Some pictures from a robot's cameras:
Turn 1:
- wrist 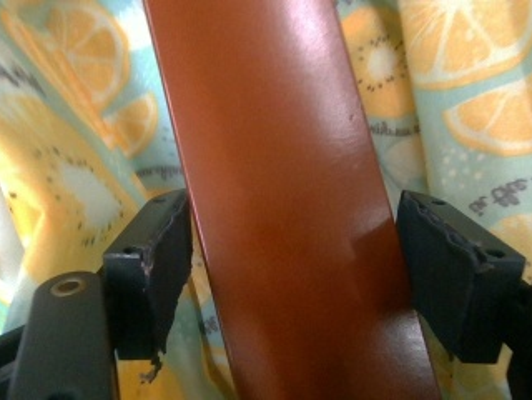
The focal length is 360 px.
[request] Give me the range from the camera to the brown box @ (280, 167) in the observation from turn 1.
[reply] Relative to the camera, the brown box @ (280, 167) in the observation from turn 1 sits at a depth of 3.3 inches.
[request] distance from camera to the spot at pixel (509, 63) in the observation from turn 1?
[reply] From where the picture was taken, the spot at pixel (509, 63) in the observation from turn 1 is about 3.6 inches away.
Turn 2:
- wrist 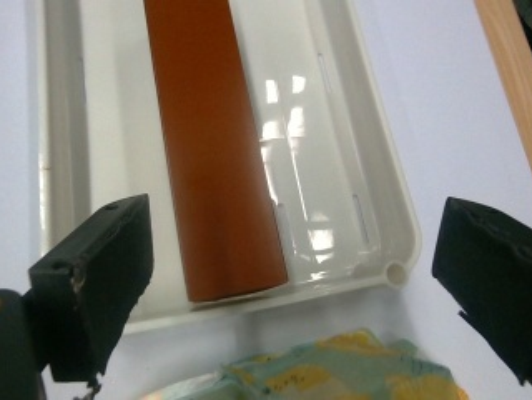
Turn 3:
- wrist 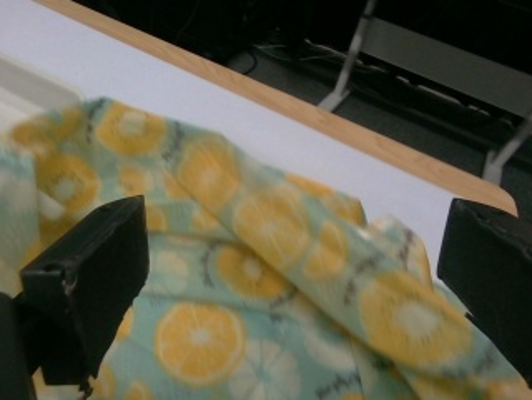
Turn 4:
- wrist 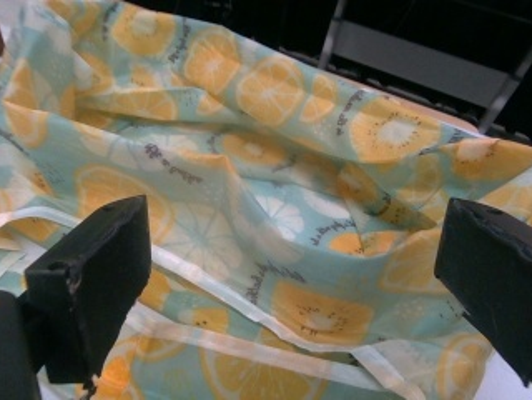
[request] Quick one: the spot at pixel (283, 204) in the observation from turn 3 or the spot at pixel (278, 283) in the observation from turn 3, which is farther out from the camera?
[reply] Checking the spot at pixel (278, 283) in the observation from turn 3 against the spot at pixel (283, 204) in the observation from turn 3, the farther from the camera turns out to be the spot at pixel (278, 283) in the observation from turn 3.
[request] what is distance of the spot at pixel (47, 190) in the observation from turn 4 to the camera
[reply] Seen from the camera, the spot at pixel (47, 190) in the observation from turn 4 lies at a depth of 6.8 inches.
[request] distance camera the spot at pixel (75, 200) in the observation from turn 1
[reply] The camera depth at the spot at pixel (75, 200) in the observation from turn 1 is 2.8 inches.
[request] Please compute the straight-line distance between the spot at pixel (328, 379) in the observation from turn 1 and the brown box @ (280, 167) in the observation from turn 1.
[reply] A string stretched from the spot at pixel (328, 379) in the observation from turn 1 to the brown box @ (280, 167) in the observation from turn 1 would measure 1.9 inches.
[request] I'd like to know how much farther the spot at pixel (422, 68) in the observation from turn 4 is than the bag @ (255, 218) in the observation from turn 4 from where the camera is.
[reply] The distance from the camera to the spot at pixel (422, 68) in the observation from turn 4 exceeds that to the bag @ (255, 218) in the observation from turn 4 by 57.9 inches.
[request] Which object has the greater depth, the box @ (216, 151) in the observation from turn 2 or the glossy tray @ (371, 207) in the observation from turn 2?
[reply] Measured from the camera, the farther of the box @ (216, 151) in the observation from turn 2 and the glossy tray @ (371, 207) in the observation from turn 2 is the glossy tray.
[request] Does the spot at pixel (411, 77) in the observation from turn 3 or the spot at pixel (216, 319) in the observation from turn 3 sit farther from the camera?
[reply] Checking the spot at pixel (411, 77) in the observation from turn 3 against the spot at pixel (216, 319) in the observation from turn 3, the farther from the camera turns out to be the spot at pixel (411, 77) in the observation from turn 3.
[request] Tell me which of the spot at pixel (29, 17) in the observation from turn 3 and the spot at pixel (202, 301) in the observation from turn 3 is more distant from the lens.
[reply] Seen from the camera, of the spot at pixel (29, 17) in the observation from turn 3 and the spot at pixel (202, 301) in the observation from turn 3 the further one is the spot at pixel (29, 17) in the observation from turn 3.
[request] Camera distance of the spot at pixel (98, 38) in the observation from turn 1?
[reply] The estimated depth of the spot at pixel (98, 38) in the observation from turn 1 from the camera is 5.5 inches.
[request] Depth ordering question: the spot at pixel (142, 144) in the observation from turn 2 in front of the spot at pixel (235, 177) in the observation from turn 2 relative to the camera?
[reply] No.
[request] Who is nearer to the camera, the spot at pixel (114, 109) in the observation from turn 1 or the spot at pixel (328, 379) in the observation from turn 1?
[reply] In the comparison between the spot at pixel (114, 109) in the observation from turn 1 and the spot at pixel (328, 379) in the observation from turn 1, the closer to the camera is the spot at pixel (328, 379) in the observation from turn 1.
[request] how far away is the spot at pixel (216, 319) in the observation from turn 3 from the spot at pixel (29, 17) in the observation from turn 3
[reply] The Euclidean distance from the spot at pixel (29, 17) in the observation from turn 3 to the spot at pixel (216, 319) in the observation from turn 3 measures 18.0 inches.
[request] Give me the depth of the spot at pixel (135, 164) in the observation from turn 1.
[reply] The image puts the spot at pixel (135, 164) in the observation from turn 1 at a depth of 5.5 inches.
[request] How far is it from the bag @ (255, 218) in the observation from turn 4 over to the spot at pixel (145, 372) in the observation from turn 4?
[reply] Measured in 3D, the distance from the bag @ (255, 218) in the observation from turn 4 to the spot at pixel (145, 372) in the observation from turn 4 is 3.1 inches.
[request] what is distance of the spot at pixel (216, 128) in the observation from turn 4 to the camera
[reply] The distance from the camera to the spot at pixel (216, 128) in the observation from turn 4 is 10.8 inches.
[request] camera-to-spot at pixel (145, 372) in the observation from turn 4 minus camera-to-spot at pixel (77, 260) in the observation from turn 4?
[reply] Measured from the camera, the spot at pixel (145, 372) in the observation from turn 4 sits behind the spot at pixel (77, 260) in the observation from turn 4 by 3.2 inches.
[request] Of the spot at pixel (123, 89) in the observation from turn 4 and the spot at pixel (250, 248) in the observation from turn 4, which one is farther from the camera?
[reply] Ranking the spot at pixel (250, 248) in the observation from turn 4 and the spot at pixel (123, 89) in the observation from turn 4 by depth, the farther comes out as the spot at pixel (123, 89) in the observation from turn 4.
